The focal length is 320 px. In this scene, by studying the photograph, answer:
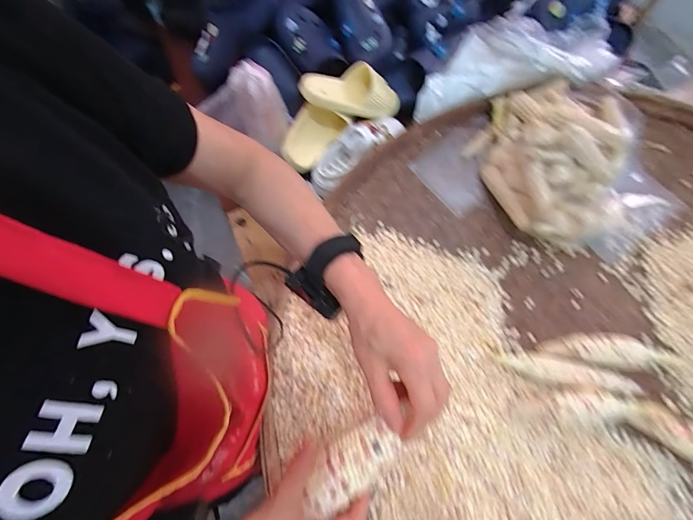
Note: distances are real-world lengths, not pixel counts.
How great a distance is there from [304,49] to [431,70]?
283mm

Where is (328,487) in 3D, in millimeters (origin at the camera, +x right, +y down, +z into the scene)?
(-15, 185, 264)

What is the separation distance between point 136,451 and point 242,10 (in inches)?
35.23

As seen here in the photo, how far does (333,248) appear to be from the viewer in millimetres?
305

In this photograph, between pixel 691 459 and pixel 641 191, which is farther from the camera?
pixel 641 191

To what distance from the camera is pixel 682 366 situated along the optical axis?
57.9 centimetres

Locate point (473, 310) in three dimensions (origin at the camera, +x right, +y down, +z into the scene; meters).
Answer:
(0.243, 0.098, 0.621)

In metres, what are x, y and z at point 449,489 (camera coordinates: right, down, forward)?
(0.163, 0.362, 0.511)

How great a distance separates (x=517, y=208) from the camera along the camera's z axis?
2.155 feet

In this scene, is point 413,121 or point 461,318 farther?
point 413,121

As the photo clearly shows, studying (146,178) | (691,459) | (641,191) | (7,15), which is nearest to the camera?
(7,15)

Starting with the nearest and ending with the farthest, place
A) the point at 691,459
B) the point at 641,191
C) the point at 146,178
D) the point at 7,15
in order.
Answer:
the point at 7,15, the point at 146,178, the point at 691,459, the point at 641,191

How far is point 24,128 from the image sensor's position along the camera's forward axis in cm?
16.1

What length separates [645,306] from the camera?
0.624m

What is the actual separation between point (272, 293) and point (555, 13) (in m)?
0.878

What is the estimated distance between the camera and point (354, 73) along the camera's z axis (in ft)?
2.299

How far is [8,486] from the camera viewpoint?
13.7 centimetres

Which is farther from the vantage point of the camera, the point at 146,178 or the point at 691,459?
the point at 691,459

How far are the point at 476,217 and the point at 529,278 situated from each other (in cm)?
16.3

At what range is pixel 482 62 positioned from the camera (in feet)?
2.239

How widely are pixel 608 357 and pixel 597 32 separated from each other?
0.660 meters

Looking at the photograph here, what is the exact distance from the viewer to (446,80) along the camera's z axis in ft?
2.296

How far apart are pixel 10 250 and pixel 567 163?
75.3cm
